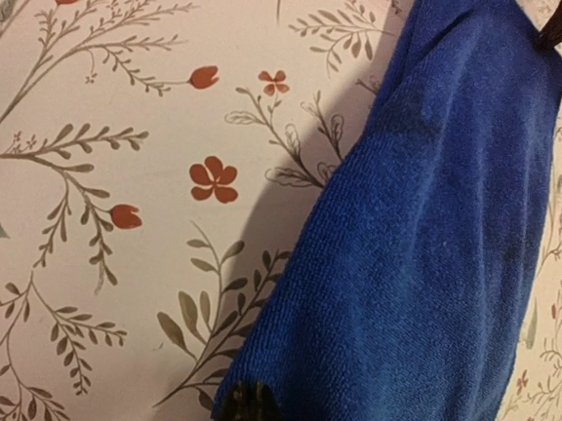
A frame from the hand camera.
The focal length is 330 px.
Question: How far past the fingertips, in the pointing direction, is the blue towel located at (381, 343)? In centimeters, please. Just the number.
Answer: 1.2

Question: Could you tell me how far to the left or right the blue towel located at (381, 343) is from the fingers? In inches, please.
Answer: 1.7 right

